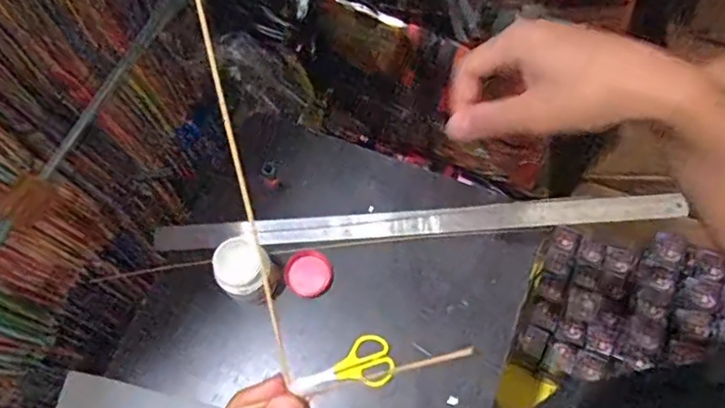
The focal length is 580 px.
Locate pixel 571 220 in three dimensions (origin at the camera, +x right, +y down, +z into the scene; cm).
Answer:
(24.6, 2.0, 68.3)

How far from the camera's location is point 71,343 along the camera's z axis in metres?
0.718

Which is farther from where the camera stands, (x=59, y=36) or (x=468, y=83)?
(x=59, y=36)

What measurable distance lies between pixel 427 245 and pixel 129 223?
383 mm

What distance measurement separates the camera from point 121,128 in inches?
26.83

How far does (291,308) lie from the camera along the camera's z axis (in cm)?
64.4

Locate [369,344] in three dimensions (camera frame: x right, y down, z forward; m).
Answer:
(0.007, 0.153, 0.633)

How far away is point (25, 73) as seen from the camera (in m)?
0.524

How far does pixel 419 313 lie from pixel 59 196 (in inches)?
16.26

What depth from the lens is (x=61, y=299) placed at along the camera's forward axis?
26.81 inches

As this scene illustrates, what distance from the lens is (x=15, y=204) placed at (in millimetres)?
570

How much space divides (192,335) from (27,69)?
0.329 meters

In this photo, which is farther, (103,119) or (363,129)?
(363,129)

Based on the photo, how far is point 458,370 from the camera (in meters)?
0.628

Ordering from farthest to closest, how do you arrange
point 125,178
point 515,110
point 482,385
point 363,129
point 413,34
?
1. point 363,129
2. point 413,34
3. point 125,178
4. point 482,385
5. point 515,110

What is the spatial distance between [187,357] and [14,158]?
0.275 meters

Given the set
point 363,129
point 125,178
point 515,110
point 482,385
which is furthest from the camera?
point 363,129

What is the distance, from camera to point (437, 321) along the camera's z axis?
65.2 centimetres

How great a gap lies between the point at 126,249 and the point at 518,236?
0.495 meters

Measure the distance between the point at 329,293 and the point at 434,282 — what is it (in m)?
0.122

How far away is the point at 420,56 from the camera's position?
0.815 m

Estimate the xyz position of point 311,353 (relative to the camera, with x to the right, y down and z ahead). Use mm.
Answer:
(-55, 163, 631)

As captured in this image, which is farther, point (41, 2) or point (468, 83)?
point (41, 2)
